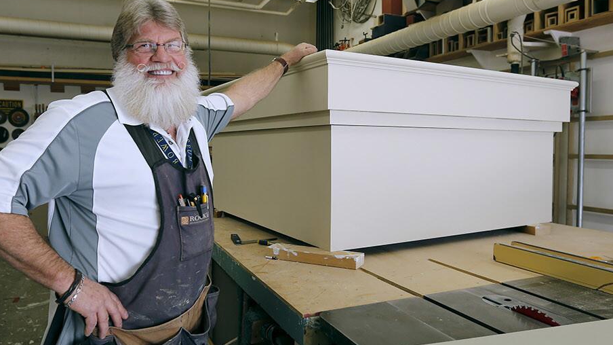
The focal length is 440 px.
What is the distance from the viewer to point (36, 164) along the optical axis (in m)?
0.99

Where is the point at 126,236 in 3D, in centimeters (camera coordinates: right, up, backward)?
(-48, -17, -113)

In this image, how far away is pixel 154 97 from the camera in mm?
1226

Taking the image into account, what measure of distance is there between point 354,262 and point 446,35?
3184 mm

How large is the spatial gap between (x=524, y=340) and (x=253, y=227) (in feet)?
4.77

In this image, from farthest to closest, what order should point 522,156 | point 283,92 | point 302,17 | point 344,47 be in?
point 302,17 > point 344,47 > point 522,156 > point 283,92

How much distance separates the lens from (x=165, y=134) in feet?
4.03

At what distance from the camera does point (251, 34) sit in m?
7.59

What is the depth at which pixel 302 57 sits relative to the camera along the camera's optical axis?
1695 mm

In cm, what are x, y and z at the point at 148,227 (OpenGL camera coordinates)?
(-42, -15, -115)

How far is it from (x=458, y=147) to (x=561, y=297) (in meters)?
0.78

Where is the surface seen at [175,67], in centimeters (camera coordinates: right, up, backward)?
(-42, 33, -136)

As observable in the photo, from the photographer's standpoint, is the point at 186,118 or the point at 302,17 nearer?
the point at 186,118

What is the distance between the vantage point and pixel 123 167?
1.11 meters

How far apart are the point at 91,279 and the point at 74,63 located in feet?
21.9

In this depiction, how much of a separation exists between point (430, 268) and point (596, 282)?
461 mm

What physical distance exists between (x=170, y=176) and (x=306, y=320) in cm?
52

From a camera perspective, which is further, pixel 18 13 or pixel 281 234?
pixel 18 13

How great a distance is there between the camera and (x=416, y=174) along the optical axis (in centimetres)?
178

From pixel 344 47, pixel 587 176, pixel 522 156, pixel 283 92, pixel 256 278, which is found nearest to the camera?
pixel 256 278

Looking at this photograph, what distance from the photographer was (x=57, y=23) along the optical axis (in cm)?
567

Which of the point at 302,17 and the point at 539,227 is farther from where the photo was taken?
the point at 302,17

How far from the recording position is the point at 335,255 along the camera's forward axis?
4.93 ft
